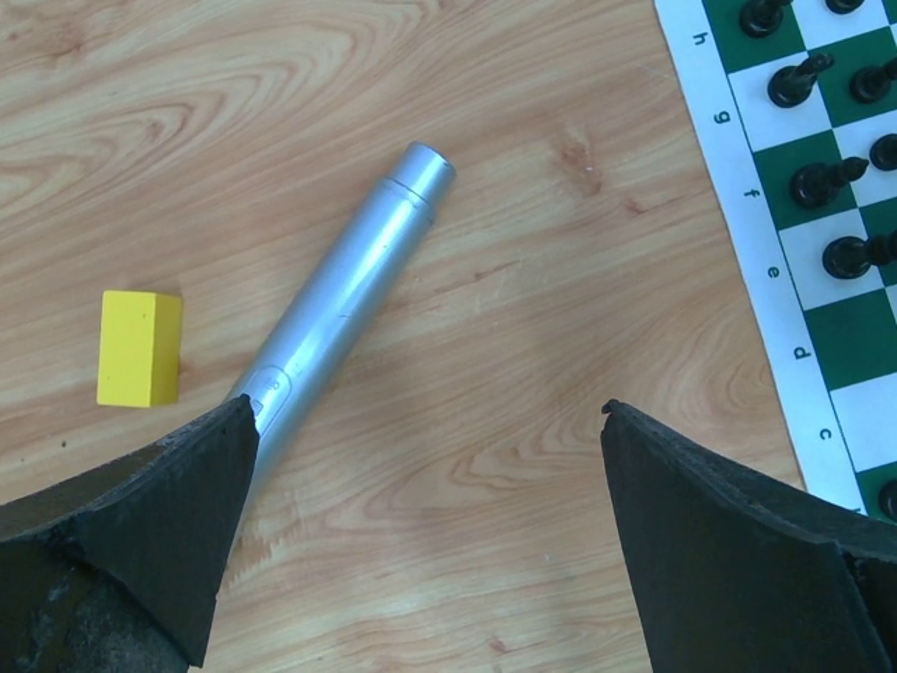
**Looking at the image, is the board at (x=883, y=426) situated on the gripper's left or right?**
Confirmed: right.

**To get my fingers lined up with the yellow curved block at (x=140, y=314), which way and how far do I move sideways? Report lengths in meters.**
0.125 m left, more or less.

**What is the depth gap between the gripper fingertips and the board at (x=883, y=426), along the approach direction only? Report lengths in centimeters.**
Roughly 5.6 cm.

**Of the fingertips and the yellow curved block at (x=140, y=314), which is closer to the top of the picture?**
The yellow curved block at (x=140, y=314) is closer to the top edge than the fingertips.

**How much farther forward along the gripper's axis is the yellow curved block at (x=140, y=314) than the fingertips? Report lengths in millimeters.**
Looks like 92 mm.

